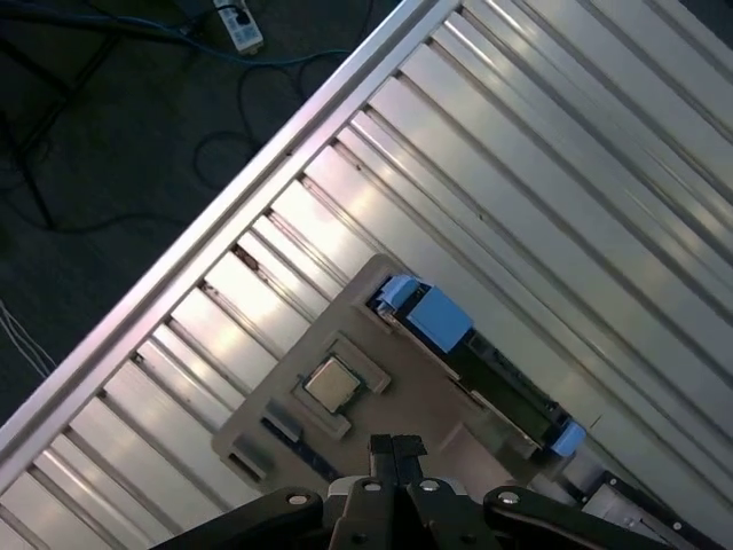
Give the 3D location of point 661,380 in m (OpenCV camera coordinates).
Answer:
(0.252, 0.084, 0.381)

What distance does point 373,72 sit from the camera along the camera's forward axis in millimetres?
381

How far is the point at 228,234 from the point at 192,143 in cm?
96.3

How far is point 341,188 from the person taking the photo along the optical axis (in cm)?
37.8

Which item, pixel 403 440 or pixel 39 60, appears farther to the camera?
pixel 39 60

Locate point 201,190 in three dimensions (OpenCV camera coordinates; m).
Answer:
(-0.436, -0.242, 1.206)

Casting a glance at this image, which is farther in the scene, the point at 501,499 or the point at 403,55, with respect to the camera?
the point at 403,55

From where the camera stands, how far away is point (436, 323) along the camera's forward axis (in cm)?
21.5

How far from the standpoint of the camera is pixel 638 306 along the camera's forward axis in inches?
15.01

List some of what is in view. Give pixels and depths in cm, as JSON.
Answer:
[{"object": "chip", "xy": [335, 384], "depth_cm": 35.0}, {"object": "disk", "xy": [495, 371], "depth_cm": 22.0}]

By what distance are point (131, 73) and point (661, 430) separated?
1.383 meters

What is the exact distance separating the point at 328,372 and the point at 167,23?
1.220 metres

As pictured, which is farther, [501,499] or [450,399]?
[450,399]

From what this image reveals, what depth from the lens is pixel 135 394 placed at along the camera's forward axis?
366 millimetres

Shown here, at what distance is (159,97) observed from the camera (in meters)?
1.205

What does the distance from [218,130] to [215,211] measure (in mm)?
949

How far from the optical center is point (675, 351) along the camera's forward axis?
381mm

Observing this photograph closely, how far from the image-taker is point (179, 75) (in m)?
1.208
